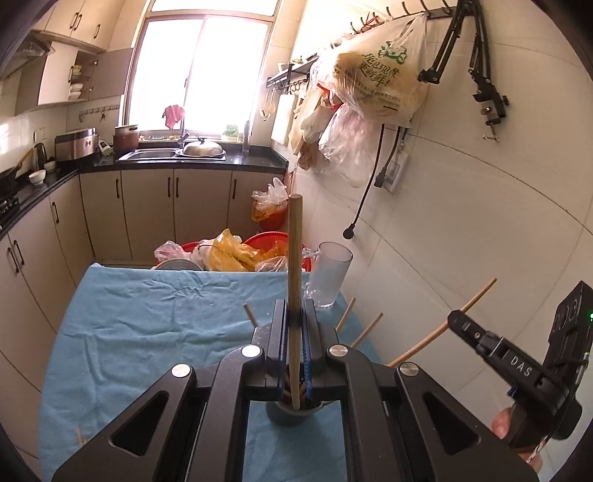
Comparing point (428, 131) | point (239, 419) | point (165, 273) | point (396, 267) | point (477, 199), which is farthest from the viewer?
point (396, 267)

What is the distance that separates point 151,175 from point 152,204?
195 mm

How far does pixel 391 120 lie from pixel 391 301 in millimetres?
472

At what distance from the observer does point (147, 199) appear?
47.46 inches

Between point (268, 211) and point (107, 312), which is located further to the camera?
point (268, 211)

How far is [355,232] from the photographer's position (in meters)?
0.735

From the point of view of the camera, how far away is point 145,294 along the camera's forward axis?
17.14 inches

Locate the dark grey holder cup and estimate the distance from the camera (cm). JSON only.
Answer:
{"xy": [293, 417], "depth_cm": 25.6}

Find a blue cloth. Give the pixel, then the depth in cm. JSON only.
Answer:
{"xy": [148, 315], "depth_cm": 39.4}

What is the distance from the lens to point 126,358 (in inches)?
11.63

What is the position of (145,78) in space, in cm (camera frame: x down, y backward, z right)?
(-139.3, -117.3, -122.9)

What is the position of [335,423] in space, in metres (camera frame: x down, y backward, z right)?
(0.302, -0.300, 0.070)

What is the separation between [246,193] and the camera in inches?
55.43

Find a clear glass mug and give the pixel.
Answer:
(328, 274)

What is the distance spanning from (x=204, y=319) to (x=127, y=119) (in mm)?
1922

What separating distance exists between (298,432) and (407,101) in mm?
687

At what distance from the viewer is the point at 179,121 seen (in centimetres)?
145.4

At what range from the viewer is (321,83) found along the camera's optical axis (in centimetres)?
49.1

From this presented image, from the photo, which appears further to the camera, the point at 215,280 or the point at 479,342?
the point at 215,280

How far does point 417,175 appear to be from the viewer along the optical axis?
484 mm

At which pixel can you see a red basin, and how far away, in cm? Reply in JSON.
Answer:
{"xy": [265, 237], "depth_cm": 100.6}

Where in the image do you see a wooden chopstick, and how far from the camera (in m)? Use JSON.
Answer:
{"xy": [295, 259], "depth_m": 0.102}
